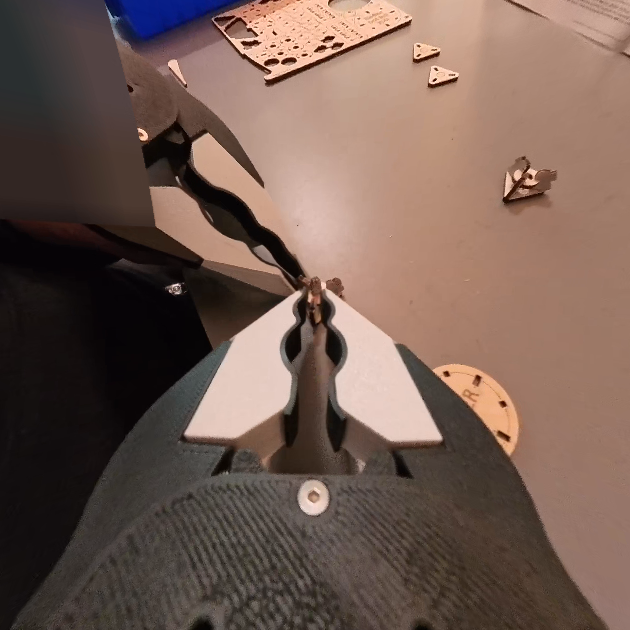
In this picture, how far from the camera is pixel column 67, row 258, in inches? 7.2in
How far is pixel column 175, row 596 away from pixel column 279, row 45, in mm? 441mm
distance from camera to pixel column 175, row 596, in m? 0.039m
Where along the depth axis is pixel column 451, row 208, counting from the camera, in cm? 19.7cm
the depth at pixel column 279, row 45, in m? 0.304m
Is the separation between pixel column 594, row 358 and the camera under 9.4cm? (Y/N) N
